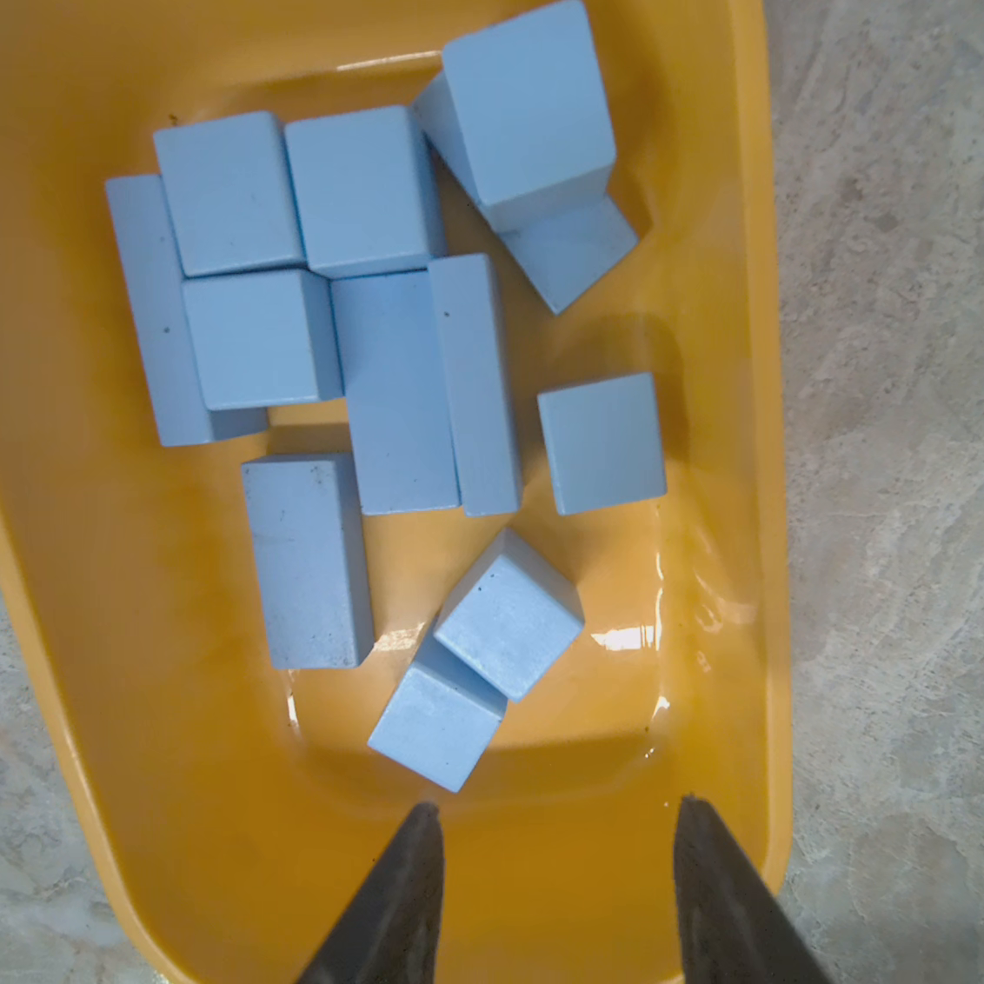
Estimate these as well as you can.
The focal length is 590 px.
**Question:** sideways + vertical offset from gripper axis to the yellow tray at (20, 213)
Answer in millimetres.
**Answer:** Left: 121 mm; up: 81 mm.

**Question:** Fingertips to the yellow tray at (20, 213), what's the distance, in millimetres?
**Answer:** 165 mm.

